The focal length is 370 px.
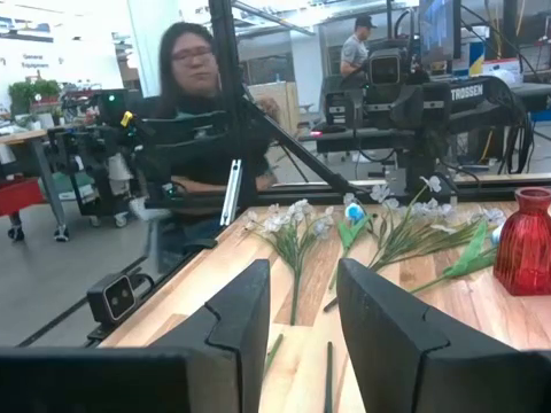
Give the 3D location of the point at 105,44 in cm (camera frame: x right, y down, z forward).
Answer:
(-216.0, -205.8, 465.4)

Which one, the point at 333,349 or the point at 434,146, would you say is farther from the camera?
the point at 434,146

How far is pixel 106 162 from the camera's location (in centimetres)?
341.2

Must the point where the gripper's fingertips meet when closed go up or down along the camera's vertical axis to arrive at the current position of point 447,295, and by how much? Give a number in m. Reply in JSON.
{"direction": "down", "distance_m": 0.082}

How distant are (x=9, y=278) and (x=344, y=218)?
289.9cm

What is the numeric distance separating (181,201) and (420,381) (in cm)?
87.2

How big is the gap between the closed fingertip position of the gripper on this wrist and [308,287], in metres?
0.382

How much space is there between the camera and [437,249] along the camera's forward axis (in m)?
0.529

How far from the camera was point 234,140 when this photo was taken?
79.0cm

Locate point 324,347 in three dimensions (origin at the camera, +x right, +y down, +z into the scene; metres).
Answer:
(0.049, 0.140, 0.371)

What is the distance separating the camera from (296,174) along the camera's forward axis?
923 mm

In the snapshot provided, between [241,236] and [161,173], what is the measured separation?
34.0cm

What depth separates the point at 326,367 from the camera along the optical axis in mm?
343

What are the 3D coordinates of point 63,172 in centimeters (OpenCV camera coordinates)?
(-195.0, -31.2, 337.4)

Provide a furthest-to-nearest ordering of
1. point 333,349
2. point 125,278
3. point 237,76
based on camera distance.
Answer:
point 237,76 → point 125,278 → point 333,349

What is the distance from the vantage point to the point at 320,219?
2.262 feet

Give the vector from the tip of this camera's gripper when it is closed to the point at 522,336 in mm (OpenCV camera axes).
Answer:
(223, 103, 240)

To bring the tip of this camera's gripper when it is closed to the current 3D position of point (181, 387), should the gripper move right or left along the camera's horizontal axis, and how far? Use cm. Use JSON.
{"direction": "left", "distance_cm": 1.8}

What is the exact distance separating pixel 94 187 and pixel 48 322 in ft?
5.574

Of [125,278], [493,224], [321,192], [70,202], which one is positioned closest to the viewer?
[125,278]

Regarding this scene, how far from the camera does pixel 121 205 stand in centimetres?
348.7

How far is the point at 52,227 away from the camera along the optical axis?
146.64 inches

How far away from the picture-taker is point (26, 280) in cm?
259.4

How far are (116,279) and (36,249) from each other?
3.314 metres

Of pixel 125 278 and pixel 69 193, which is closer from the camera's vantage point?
pixel 125 278

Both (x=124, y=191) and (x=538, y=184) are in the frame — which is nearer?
(x=538, y=184)

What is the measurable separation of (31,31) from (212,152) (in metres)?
4.749
